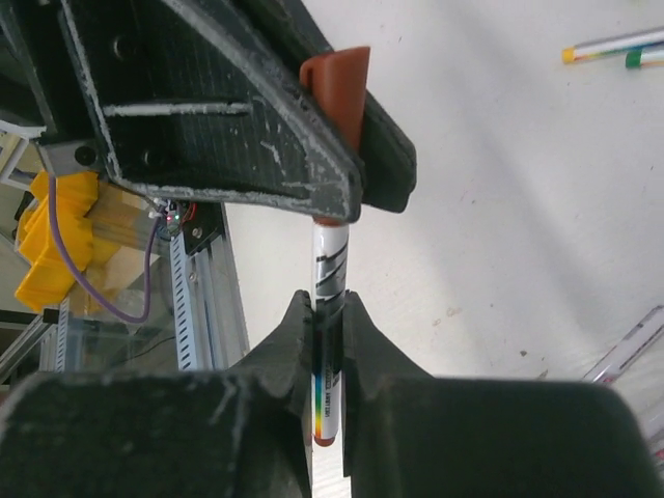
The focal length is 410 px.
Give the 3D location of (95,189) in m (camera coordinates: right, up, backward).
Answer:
(-0.479, 0.126, -0.807)

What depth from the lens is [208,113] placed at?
0.334 feet

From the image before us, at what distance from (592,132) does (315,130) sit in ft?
0.802

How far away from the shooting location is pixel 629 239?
227mm

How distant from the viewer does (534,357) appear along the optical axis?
24.2 centimetres

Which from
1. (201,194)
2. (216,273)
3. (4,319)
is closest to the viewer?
(201,194)

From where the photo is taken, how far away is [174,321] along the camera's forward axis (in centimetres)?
51.0

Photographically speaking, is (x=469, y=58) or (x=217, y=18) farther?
(x=469, y=58)

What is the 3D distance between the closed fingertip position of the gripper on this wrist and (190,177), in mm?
65

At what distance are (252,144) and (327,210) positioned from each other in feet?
0.083

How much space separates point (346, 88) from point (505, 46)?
0.288 m

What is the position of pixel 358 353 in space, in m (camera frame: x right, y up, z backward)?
(0.005, -0.022, -0.088)

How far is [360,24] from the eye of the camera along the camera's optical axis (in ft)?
1.400

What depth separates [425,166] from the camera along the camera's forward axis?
1.076 ft

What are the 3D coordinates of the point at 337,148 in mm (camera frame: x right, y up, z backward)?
(1, 22, -85)

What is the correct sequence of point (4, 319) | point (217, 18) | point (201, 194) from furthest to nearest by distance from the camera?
point (4, 319) → point (201, 194) → point (217, 18)

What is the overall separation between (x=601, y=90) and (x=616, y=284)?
0.127 meters

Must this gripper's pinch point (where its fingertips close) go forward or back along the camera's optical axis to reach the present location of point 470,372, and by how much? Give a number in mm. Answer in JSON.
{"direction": "forward", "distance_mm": 114}

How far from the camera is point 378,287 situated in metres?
0.326

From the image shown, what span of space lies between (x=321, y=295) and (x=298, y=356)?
3.0 cm

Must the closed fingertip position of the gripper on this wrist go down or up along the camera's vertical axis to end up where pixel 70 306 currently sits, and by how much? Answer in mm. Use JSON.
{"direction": "down", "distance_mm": 85}

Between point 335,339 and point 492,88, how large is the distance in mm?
273

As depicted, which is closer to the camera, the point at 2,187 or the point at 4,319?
the point at 4,319

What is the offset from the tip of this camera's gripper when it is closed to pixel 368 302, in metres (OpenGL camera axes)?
(0.030, -0.023, -0.178)

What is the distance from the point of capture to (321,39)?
0.341 ft

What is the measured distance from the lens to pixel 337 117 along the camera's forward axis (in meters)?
0.088

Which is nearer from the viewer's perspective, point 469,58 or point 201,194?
point 201,194
